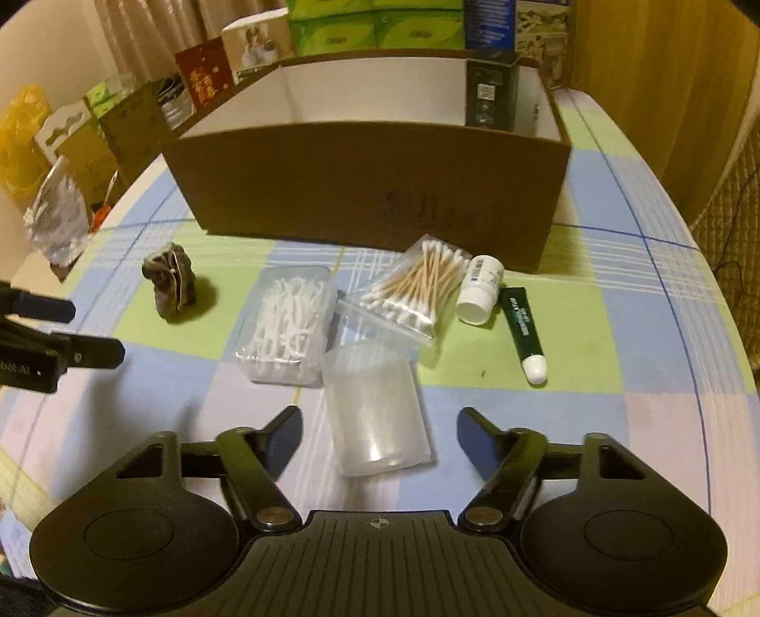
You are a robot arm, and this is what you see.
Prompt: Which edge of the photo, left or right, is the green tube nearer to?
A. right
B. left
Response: A

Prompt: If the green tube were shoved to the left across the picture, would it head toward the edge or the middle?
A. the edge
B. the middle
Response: B

